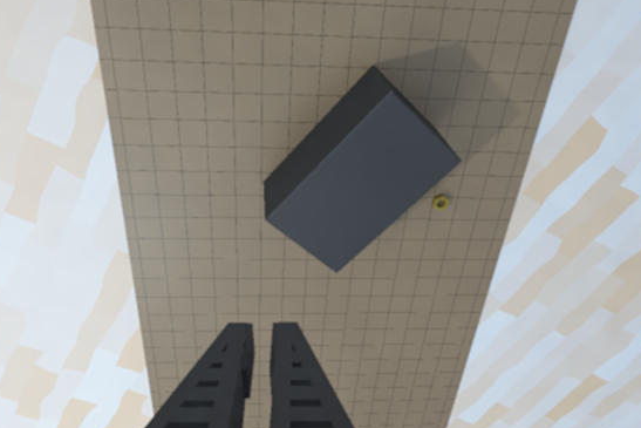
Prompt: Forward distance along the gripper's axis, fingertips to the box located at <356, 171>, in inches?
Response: Still 7.4 in.

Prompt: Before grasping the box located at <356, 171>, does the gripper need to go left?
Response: no

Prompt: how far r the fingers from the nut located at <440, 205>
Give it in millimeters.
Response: The nut located at <440, 205> is 280 mm away.

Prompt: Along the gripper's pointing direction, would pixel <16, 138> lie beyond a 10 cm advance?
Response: yes

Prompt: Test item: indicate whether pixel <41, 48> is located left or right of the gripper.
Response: left

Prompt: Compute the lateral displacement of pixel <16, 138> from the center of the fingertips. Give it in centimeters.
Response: It's 16.6 cm left.

